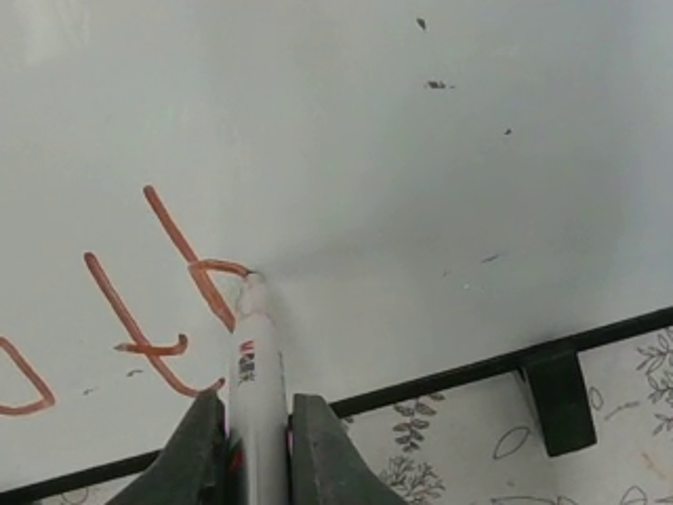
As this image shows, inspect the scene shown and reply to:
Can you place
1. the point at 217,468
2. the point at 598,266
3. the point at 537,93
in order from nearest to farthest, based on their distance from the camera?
1. the point at 217,468
2. the point at 537,93
3. the point at 598,266

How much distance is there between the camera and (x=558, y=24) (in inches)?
7.44

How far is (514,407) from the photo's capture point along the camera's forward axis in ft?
0.844

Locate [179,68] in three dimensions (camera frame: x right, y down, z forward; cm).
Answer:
(-3.2, -3.7, 18.5)

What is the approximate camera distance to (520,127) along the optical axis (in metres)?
0.200

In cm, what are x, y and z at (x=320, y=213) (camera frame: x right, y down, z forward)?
(-0.4, -0.9, 20.6)

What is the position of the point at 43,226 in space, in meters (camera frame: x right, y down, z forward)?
(-0.066, -0.006, 0.200)

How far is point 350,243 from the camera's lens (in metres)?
0.211

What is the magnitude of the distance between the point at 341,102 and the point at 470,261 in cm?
5.2

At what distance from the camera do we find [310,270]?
0.702 ft

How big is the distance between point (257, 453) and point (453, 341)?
4.43 inches

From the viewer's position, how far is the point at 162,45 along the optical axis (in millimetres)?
182

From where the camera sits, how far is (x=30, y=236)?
0.201 meters

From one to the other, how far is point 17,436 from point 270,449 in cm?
13.0

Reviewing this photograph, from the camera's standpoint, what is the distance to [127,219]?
20.1 cm

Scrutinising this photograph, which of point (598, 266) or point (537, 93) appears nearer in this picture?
point (537, 93)

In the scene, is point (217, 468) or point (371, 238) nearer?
point (217, 468)

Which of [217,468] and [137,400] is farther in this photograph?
[137,400]

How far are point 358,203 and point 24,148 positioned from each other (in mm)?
74

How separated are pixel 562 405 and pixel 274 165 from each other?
3.79 inches

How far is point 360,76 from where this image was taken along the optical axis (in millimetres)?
190

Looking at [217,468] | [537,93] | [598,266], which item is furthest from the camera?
[598,266]

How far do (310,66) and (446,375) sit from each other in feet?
0.296
